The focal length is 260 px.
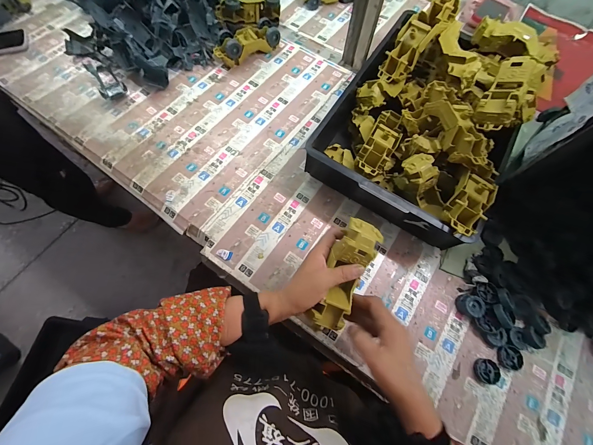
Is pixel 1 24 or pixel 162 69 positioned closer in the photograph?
pixel 162 69

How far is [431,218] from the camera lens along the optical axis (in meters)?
0.435

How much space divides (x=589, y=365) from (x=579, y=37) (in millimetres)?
895

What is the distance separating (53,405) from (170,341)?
11.0cm

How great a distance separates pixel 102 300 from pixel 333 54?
1.330m

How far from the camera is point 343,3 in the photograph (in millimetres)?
771

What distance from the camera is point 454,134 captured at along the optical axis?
0.442 metres

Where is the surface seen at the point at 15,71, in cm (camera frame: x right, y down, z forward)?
(-71.3, -38.2, 65.1)

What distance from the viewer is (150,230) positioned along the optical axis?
122.4cm

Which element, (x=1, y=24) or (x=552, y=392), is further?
(x=1, y=24)

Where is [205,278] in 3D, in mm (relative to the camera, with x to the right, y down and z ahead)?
(-271, 166, 760)

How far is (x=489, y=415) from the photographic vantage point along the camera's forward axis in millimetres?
422

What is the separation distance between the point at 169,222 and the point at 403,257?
47.9 cm

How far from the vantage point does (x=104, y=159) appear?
22.05 inches

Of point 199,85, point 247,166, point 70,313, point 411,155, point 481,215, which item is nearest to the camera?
point 481,215

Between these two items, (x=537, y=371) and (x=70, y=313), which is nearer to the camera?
(x=537, y=371)

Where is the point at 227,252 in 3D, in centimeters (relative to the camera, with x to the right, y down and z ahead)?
(-13.3, 5.8, 49.6)

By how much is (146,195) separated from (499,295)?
2.324ft

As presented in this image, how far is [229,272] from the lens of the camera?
48.5 centimetres

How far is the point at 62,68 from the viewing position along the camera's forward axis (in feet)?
2.151

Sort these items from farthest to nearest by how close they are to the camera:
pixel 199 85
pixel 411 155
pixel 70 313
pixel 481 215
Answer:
pixel 70 313 → pixel 199 85 → pixel 411 155 → pixel 481 215

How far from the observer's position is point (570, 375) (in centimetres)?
44.0

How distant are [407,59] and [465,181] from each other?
27.3 cm
